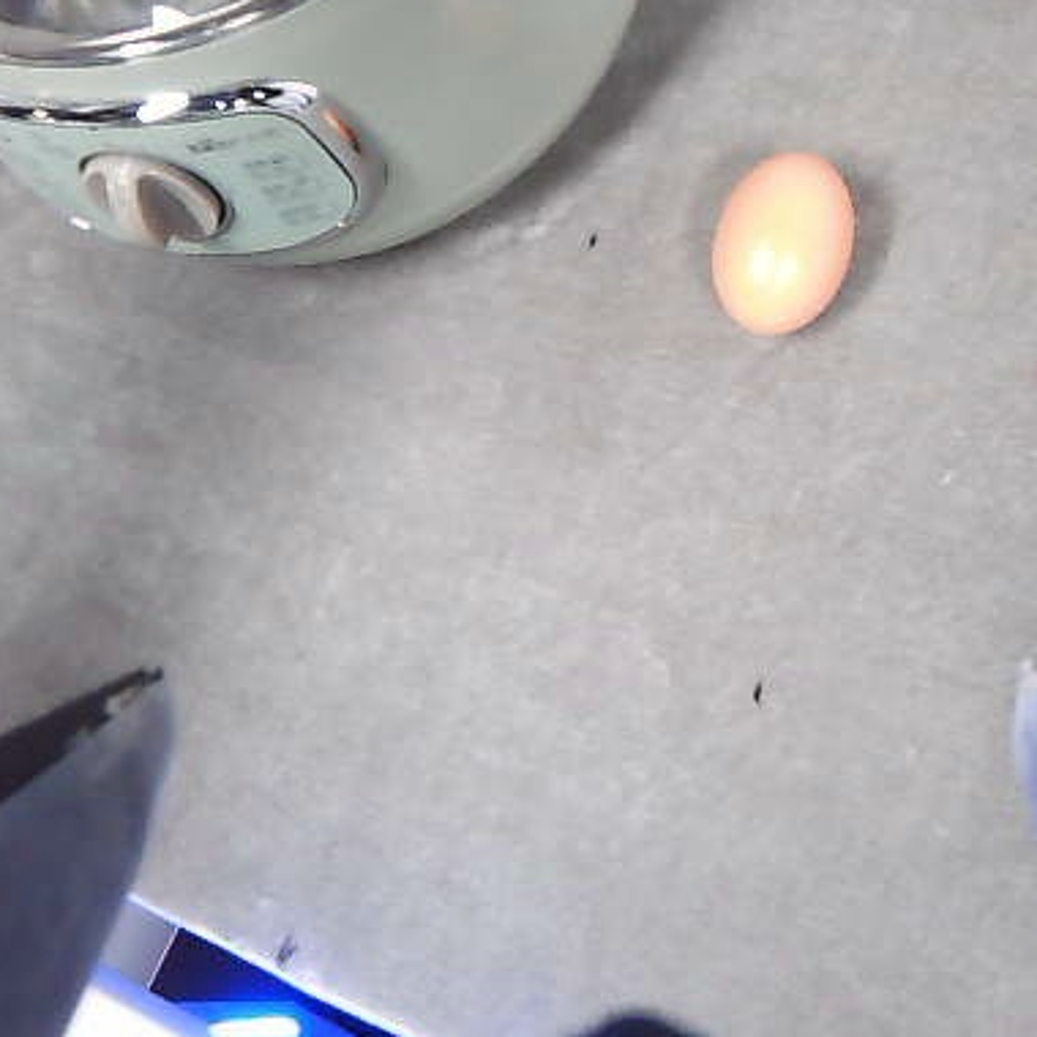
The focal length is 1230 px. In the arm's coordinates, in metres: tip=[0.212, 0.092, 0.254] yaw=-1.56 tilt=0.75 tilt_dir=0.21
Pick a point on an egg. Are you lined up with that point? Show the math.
Egg: pixel (784, 236)
Going straight down, the gripper lands at: (763, 846)
Offset right in the image ≈ 0.016 m
Offset up in the image ≈ 0.175 m
Image right, in the arm's axes = (cos(yaw), sin(yaw)) = (cos(-1.56), sin(-1.56)) = (0.011, -1.000)
Image up, in the arm's axes = (-sin(yaw), cos(yaw)) = (1.000, 0.011)
Move = offset right × image right + offset up × image up = 0.016 × (0.011, -1.000) + 0.175 × (1.000, 0.011) = (0.175, -0.014) m
Goal = tip + move = (0.212, 0.092) + (0.175, -0.014) = (0.387, 0.078) m
Distance to move = √(0.175² + (-0.014)²) = 0.176 m
Lined up (within 0.02 m)? 0.176 ≥ 0.02, so no
